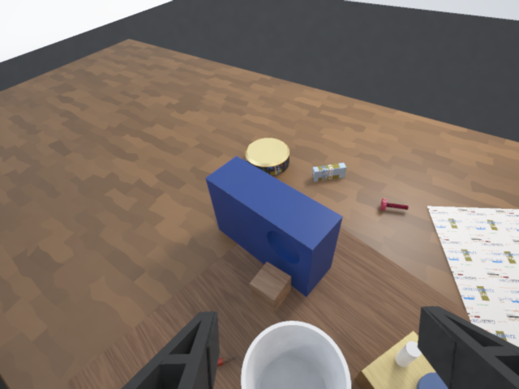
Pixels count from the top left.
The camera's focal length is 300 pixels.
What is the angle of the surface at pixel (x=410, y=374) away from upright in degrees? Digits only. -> 90
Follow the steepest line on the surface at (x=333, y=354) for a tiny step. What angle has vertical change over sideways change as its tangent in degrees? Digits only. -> 84
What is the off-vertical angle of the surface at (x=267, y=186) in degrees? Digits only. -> 90
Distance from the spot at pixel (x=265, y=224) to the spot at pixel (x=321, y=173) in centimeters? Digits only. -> 22.1
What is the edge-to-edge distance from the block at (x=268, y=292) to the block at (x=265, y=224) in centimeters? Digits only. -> 0.5
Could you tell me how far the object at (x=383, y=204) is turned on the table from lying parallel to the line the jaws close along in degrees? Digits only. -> 15
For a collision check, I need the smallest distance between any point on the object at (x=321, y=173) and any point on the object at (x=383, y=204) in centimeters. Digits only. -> 8.2
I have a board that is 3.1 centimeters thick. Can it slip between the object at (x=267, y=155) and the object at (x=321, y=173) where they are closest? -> yes
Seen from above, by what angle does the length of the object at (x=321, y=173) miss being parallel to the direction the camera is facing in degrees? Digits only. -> 85
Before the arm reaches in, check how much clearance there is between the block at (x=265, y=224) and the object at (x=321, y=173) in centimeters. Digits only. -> 12.8
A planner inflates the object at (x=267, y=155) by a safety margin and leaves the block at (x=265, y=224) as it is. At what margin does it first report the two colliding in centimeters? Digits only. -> 8.0
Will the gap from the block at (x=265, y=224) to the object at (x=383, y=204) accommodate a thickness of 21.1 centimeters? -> no
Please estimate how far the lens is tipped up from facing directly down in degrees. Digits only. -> 43
